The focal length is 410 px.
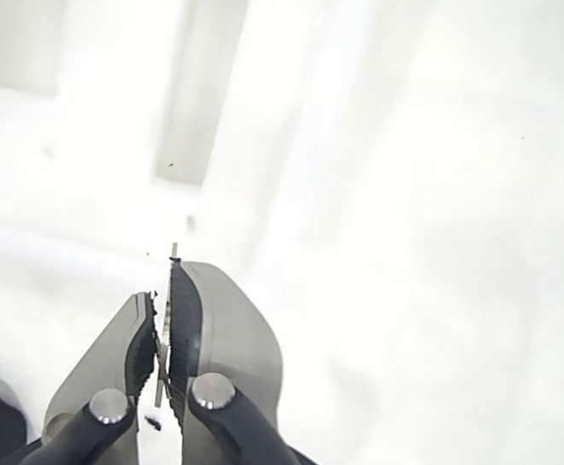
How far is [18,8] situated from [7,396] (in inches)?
9.47

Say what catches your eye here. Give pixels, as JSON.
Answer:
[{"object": "thin metal key", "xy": [162, 372]}]

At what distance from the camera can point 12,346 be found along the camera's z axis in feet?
0.754

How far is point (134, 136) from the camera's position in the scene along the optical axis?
0.178 metres

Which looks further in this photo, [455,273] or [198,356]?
[455,273]

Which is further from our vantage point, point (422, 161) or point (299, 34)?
point (422, 161)

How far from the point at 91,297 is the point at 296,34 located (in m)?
0.174

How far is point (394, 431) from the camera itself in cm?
27.4

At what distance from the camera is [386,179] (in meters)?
0.226

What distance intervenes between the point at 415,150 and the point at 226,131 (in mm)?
97

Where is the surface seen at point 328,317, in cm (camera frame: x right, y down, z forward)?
(2.5, 4.9, 24.6)

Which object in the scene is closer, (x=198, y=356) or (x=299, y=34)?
(x=198, y=356)

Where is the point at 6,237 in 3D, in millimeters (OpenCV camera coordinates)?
(-135, 0, 176)

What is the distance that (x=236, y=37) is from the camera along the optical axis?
176mm

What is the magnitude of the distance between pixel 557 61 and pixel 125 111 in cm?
19.8

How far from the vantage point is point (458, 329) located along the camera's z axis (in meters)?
0.255

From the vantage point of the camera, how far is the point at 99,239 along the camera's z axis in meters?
0.185

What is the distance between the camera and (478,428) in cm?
27.8
